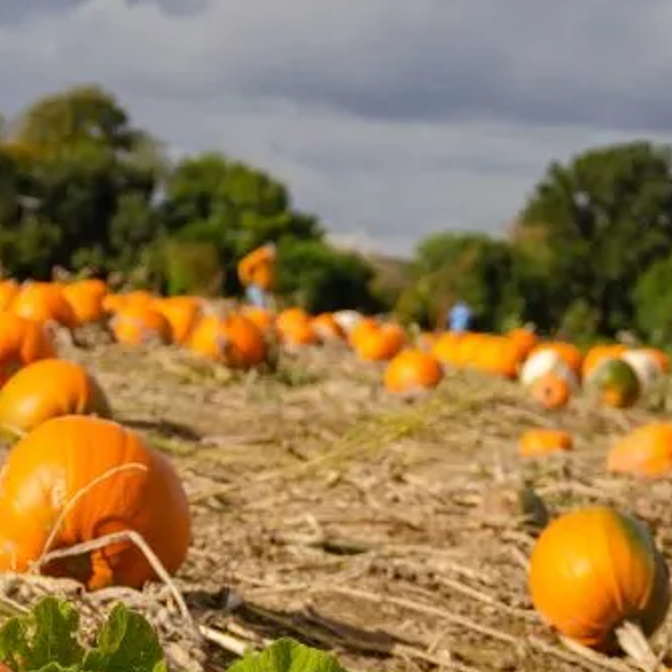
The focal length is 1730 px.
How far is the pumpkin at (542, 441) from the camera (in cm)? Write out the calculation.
Endpoints: (518, 442), (573, 442)
Physical size ~ 32.9 cm
Size in pixels = 573 - 518 = 55 px
Distance = focal length * physical size / size in pixels = 1730 * 32.9 / 55 = 1034.9 cm
